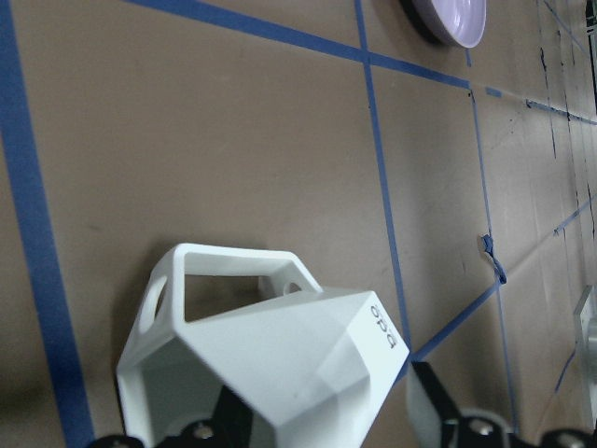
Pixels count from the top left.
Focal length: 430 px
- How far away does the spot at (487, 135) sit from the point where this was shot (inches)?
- Roughly 21.2 in
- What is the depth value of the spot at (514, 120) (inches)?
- Roughly 25.5 in
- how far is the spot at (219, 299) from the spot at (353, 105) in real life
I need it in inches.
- Roughly 6.8 in
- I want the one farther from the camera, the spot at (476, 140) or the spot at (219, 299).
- The spot at (476, 140)
